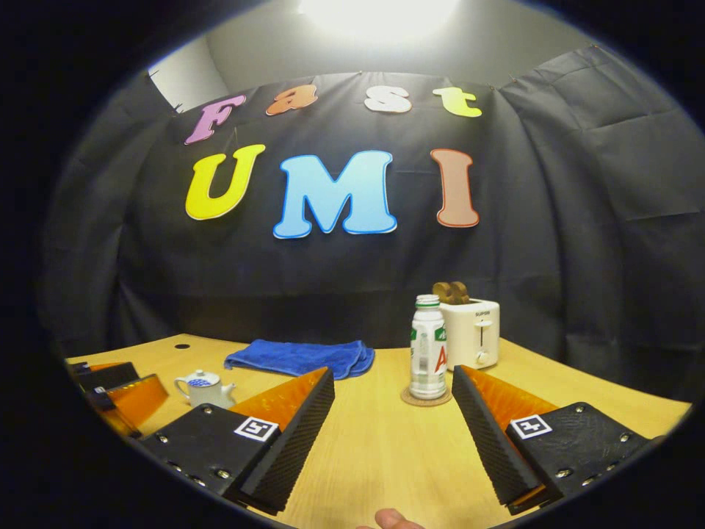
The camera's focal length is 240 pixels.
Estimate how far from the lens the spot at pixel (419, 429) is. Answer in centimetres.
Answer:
About 22.7 cm
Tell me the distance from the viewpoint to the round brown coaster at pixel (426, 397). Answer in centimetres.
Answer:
About 30.1 cm
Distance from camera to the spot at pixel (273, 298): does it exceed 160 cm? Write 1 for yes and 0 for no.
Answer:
0
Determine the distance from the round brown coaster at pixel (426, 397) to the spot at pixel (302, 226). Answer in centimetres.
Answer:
About 56.1 cm
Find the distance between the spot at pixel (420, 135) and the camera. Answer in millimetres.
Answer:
About 693 mm
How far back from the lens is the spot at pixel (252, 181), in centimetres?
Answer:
About 69.0 cm
